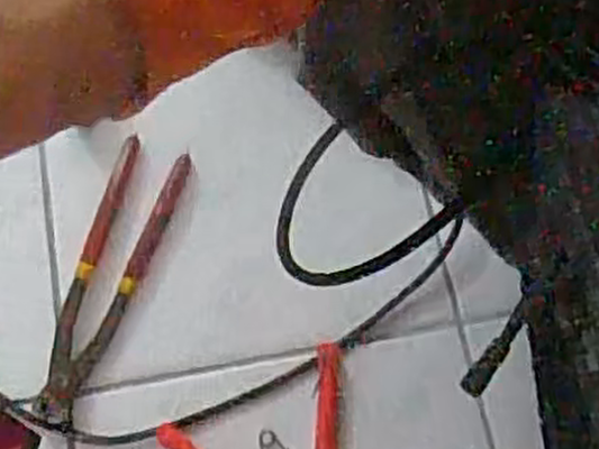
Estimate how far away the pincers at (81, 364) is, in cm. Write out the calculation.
Endpoints: (181, 155), (62, 429)
True size ~ 23.0 cm
Size in the image = sqrt((181 - 62)**2 + (429 - 155)**2) = 299 px
Focal length ~ 860 px
Depth = focal length * true size / size in the image = 860 * 23.0 / 299 = 66.2 cm
